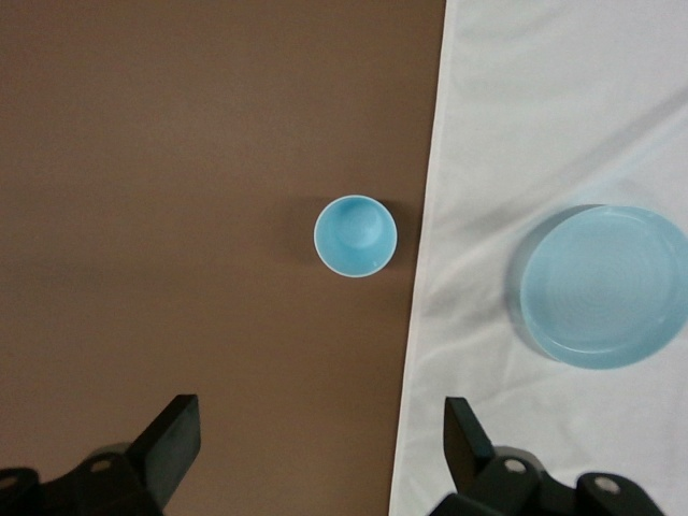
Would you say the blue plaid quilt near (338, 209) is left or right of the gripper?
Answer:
Blue plaid quilt not found.
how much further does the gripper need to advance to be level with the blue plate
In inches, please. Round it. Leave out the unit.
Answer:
12
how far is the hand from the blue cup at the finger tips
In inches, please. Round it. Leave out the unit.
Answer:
12
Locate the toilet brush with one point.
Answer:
Not in view.
